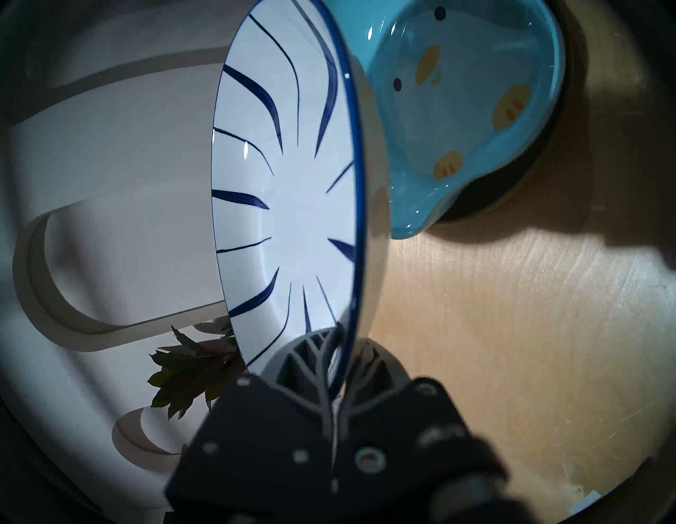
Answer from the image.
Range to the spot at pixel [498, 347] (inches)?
7.4 inches
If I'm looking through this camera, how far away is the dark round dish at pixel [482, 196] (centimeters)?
15.7 centimeters
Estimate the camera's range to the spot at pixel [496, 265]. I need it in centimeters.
17.5 centimeters
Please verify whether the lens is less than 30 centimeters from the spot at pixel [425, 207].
Yep
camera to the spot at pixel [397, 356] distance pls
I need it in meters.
0.345 meters
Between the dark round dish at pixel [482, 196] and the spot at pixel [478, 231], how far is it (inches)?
1.3 inches
